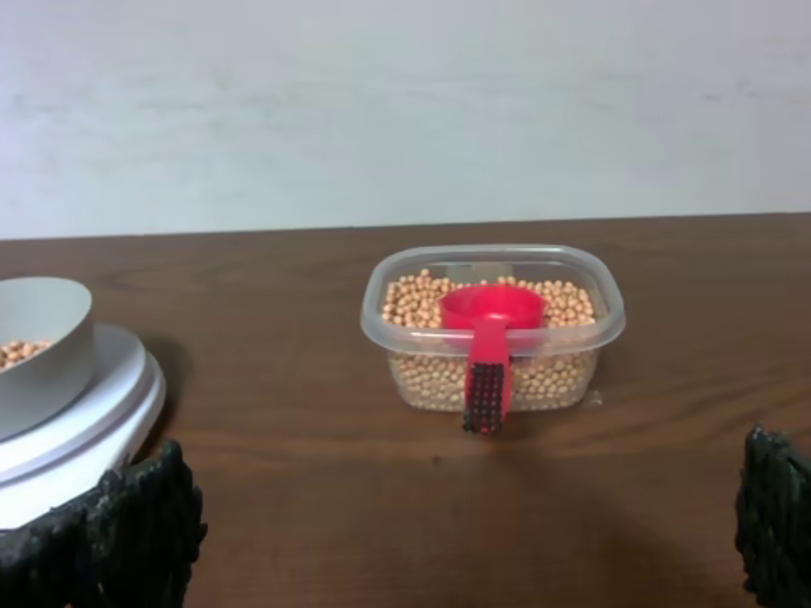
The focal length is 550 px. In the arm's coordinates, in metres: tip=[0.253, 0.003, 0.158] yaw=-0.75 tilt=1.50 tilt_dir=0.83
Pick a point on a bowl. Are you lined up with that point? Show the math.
Bowl: at (38, 380)
Spot straight below the gripper: below the picture
Gap right in the picture ≈ -0.223 m
Gap up in the picture ≈ 0.160 m
Picture right, in the arm's axes = (cos(yaw), sin(yaw)) = (cos(-0.75), sin(-0.75)) = (0.732, -0.682)
Picture up, in the arm's axes = (-sin(yaw), cos(yaw)) = (0.682, 0.732)
Move = gap right × picture right + gap up × picture up = -0.223 × (0.732, -0.682) + 0.160 × (0.682, 0.732) = (-0.054, 0.269) m
New position = tip + move = (0.253, 0.003) + (-0.054, 0.269) = (0.199, 0.272) m
Length of the move = √((-0.054)² + 0.269²) = 0.274 m
Lined up (within 0.02 m)? 0.274 ≥ 0.02, so no
